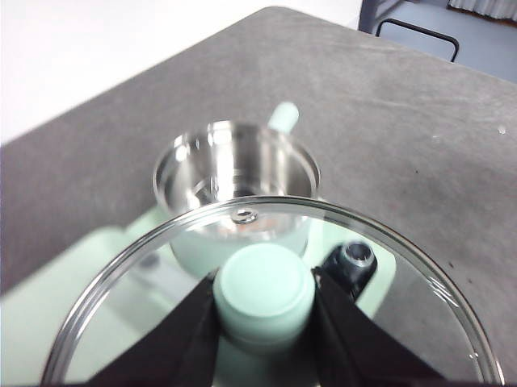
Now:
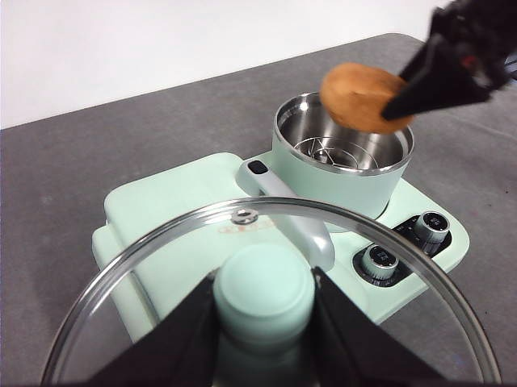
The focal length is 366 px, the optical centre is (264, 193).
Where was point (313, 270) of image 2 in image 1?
on the gripper
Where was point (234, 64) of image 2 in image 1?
[98, 84]
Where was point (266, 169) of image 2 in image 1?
[155, 260]
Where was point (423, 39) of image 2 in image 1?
[300, 9]
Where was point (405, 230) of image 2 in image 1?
[331, 264]
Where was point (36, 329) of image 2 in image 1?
out of view
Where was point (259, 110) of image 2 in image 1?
[142, 138]
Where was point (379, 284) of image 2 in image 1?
hidden
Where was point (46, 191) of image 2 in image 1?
out of view
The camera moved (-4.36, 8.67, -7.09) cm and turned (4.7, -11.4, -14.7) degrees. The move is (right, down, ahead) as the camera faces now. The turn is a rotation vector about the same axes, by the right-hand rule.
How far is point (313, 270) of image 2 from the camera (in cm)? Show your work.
In image 1: it moves with the camera, so can't triangulate
Depth ~ 11.7 cm
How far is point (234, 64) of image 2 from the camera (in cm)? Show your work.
In image 1: (98, 84)
Lens distortion: small
Without the rotation = (98, 84) rotated by (-4.7, 11.4, 14.7) degrees = (208, 95)
Shift in y = 95 - 64 = 31 px
Pixels from centre = 95 - 193 = -98 px
Depth = (focal length * move down - pixels from centre * move ahead) / shift = (366 * 8.67 - (-98) * (-7.09)) / 31 = (3173.22 - 694.82) / 31 = 2478.4 / 31 = 79.9 cm
